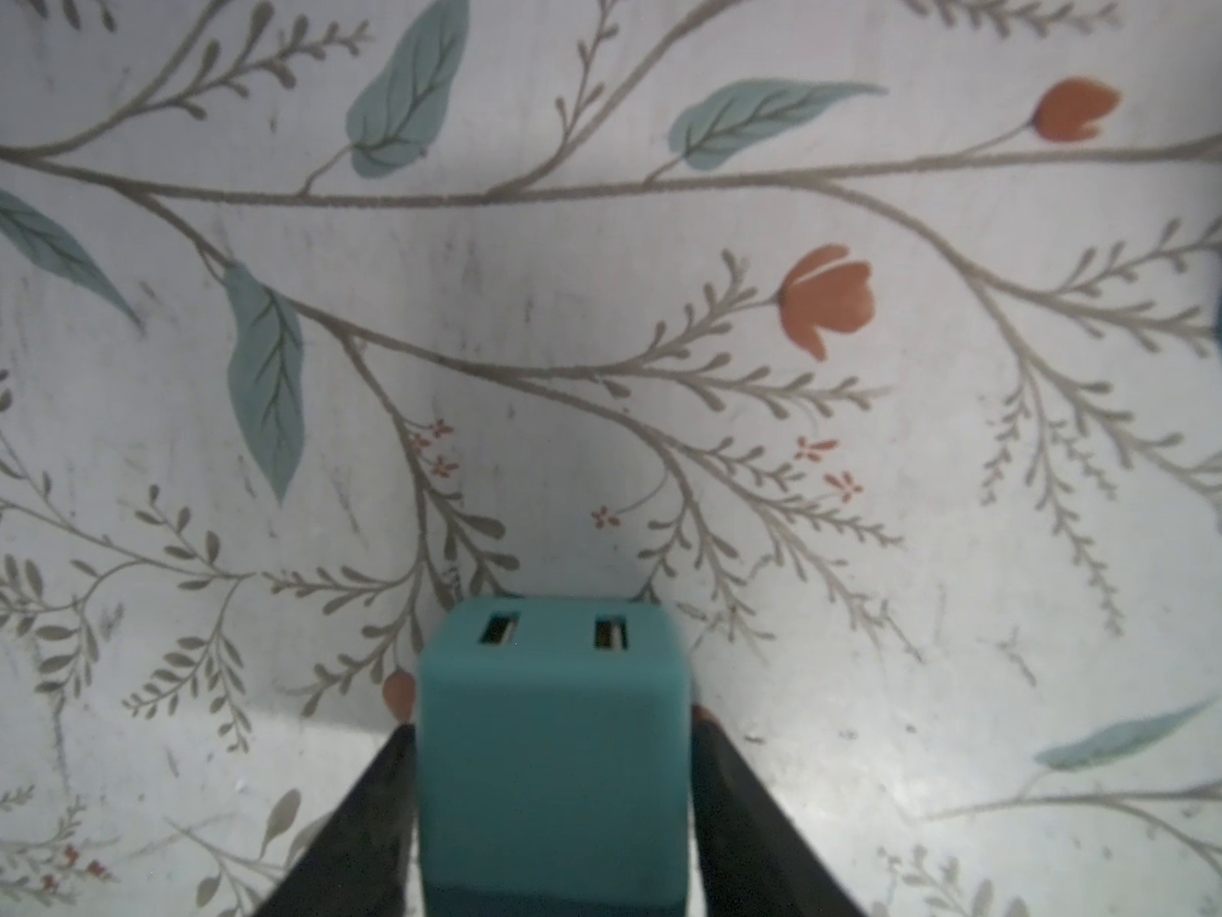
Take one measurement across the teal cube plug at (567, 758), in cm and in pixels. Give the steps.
True size ≈ 3.9 cm
Opposite edges: (418, 758), (689, 758)
Size in pixels = 689 − 418 = 271 px
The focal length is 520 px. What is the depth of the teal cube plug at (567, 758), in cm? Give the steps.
Depth = focal length × true size / size in pixels = 520 × 3.9 / 271 = 7.5 cm
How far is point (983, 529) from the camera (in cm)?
8.7
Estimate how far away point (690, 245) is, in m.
0.09
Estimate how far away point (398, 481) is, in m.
0.10
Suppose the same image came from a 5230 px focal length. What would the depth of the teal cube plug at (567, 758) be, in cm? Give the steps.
Depth = focal length × true size / size in pixels = 5230 × 3.9 / 271 = 75.3 cm
